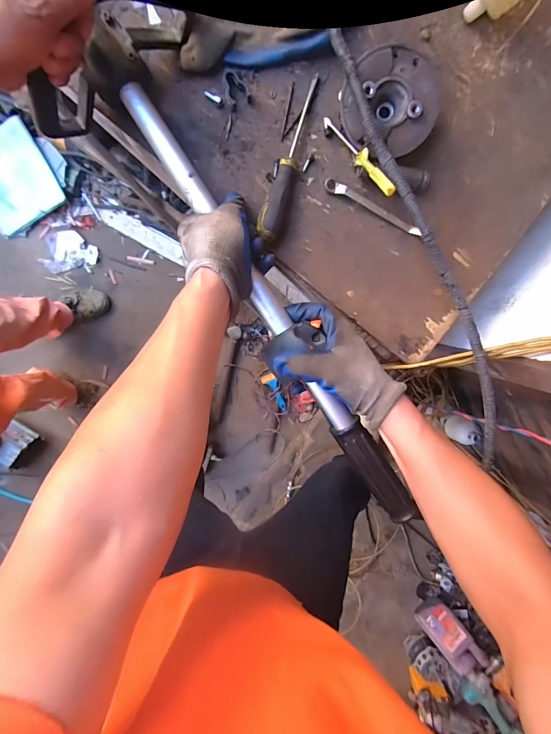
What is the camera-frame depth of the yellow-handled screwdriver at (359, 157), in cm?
37.4
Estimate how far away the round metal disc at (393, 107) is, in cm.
37.5
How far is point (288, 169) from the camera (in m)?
0.369
